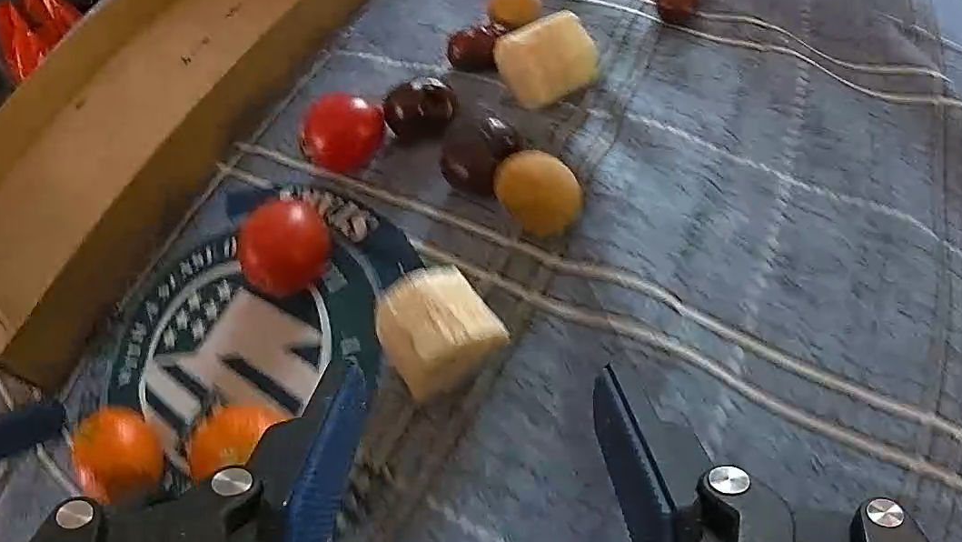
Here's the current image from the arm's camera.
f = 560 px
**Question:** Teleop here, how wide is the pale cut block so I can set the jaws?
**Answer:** About 0.031 m.

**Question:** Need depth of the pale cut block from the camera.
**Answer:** About 0.145 m.

